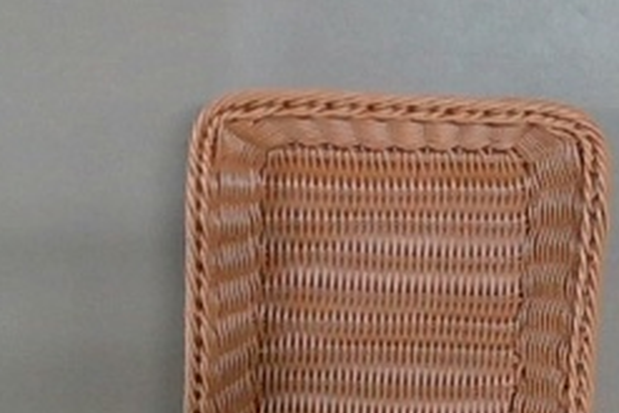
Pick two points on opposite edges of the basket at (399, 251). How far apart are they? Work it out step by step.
Actual size ~ 24.2 cm
Edge pixels: (189, 365), (593, 373)
Size in the image = sqrt((593 - 189)**2 + (373 - 365)**2) = 404 px
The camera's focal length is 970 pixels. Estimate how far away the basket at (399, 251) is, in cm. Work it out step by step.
Depth = focal length * actual size / size in the image = 970 * 24.2 / 404 = 58.1 cm
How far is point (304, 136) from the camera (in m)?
0.60
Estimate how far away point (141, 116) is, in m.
0.61
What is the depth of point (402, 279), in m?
0.63
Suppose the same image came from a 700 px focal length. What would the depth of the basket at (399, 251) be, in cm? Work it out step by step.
Depth = focal length * actual size / size in the image = 700 * 24.2 / 404 = 41.9 cm
